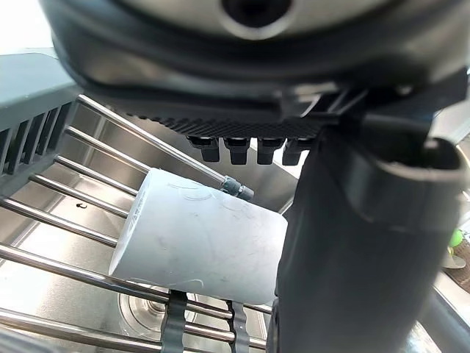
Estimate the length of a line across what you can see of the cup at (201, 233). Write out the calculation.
Physical size ~ 7.4 cm
Endpoints: (189, 291), (212, 187)
Apparent size = sqrt((212 - 189)**2 + (291 - 187)**2) = 107 px
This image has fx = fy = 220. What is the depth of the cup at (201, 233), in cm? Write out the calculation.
Depth = focal length * physical size / apparent size = 220 * 7.4 / 107 = 15.2 cm
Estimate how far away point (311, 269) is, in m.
0.059
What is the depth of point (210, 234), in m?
0.149
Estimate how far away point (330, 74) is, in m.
0.043
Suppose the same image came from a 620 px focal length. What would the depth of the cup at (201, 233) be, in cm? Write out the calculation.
Depth = focal length * physical size / apparent size = 620 * 7.4 / 107 = 42.9 cm
